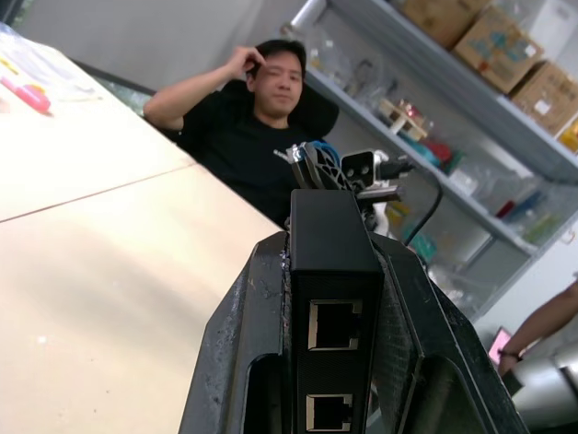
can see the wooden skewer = No
nearer of the person near (248, 115) and the surface at (537, 51) = The person near (248, 115)
